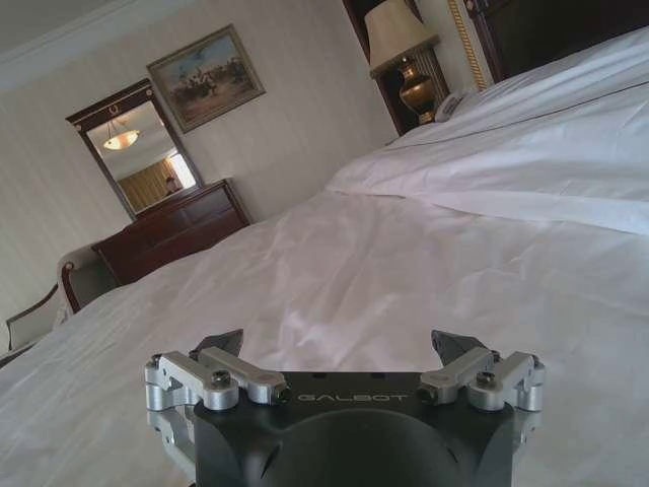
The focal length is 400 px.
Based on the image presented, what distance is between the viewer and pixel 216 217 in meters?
3.183

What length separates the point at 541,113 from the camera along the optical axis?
2.012 feet

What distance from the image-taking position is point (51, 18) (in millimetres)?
2941

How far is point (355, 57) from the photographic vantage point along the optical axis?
138.56 inches

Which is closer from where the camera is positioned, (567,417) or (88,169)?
(567,417)

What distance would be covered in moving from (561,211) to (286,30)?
3.562m

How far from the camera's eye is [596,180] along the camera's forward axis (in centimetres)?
37.8

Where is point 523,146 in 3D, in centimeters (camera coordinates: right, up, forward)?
(27.3, 13.5, 53.0)

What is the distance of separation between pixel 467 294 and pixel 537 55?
1.678m

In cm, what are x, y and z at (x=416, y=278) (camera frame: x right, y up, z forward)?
(10.6, -3.5, 43.7)

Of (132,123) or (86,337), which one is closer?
(86,337)

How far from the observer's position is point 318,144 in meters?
3.618

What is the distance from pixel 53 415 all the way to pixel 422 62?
2.436 meters

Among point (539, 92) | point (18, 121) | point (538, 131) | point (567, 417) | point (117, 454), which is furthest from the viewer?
point (18, 121)

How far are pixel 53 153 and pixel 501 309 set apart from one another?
12.984 feet

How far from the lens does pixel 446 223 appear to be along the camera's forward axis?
2.032 ft

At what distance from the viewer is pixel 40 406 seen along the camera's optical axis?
64.6 centimetres

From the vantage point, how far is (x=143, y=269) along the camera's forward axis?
3.187 meters

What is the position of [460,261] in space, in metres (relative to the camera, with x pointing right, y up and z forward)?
(0.158, -0.016, 0.446)

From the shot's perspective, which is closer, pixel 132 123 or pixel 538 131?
pixel 538 131

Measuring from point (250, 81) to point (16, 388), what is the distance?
312.6 cm

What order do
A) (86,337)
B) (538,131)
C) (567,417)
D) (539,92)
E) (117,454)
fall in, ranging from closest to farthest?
1. (567,417)
2. (117,454)
3. (538,131)
4. (539,92)
5. (86,337)

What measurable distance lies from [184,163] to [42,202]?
1.261m
